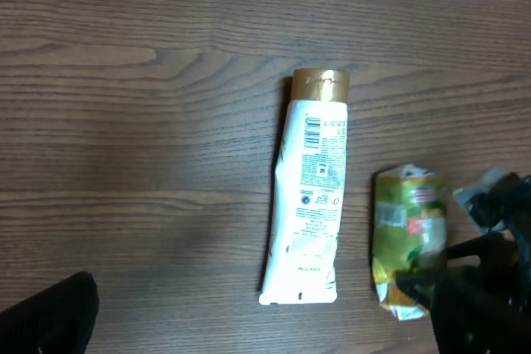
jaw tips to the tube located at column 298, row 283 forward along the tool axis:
15 centimetres
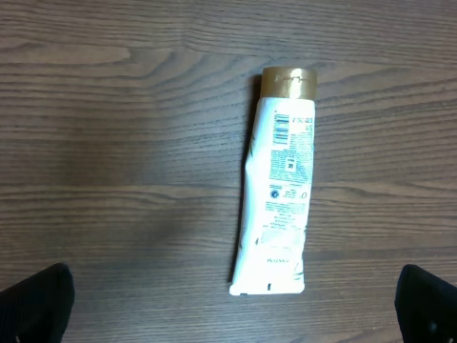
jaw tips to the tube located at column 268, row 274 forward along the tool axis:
15 centimetres
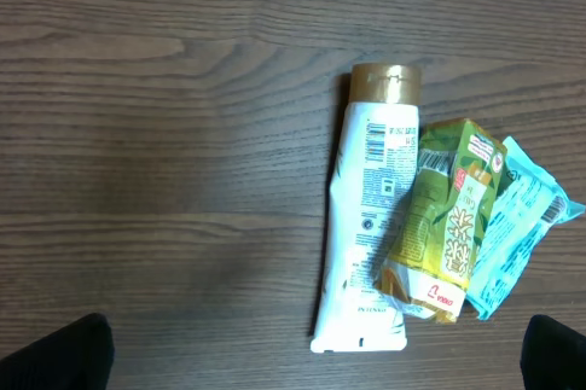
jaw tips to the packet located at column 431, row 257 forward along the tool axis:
13 centimetres
